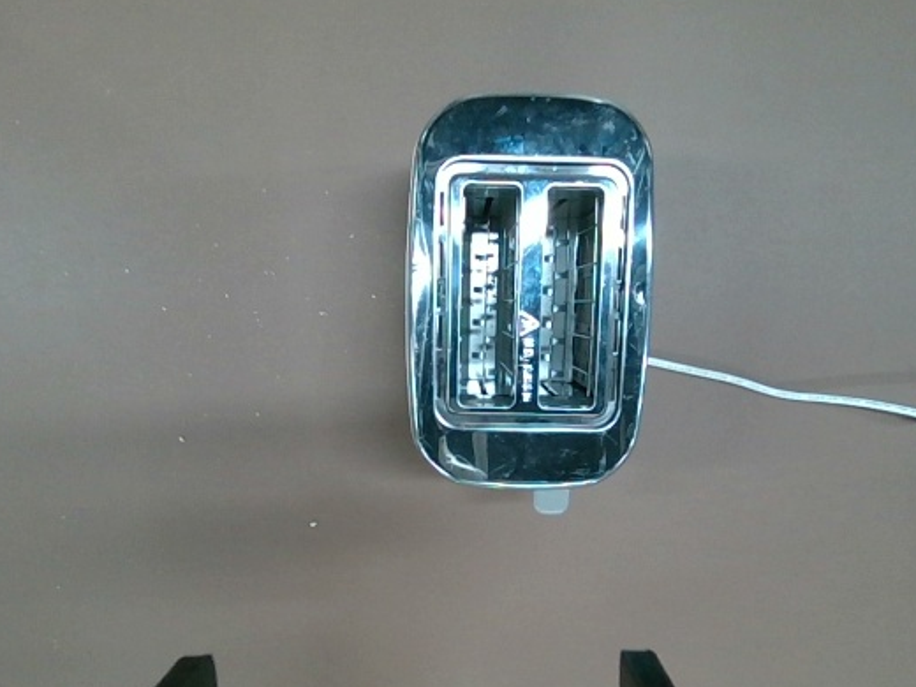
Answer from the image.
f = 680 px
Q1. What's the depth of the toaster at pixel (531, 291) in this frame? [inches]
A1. 16.9 in

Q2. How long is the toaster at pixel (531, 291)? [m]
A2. 0.243 m

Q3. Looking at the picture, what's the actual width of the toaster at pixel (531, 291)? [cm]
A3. 15.4 cm

